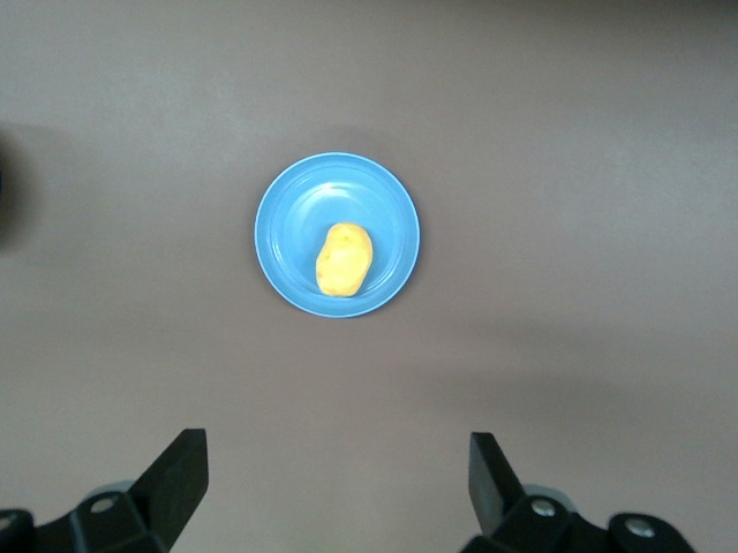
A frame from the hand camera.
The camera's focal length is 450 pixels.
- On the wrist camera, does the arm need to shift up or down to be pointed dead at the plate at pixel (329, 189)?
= up
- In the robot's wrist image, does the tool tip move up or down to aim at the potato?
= up
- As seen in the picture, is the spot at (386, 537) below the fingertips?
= yes
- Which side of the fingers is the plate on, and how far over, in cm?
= 3.7 to the left
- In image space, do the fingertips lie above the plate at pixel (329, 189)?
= no
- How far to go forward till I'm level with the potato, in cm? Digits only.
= 35.5
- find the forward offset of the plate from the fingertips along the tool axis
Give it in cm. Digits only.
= 39.0
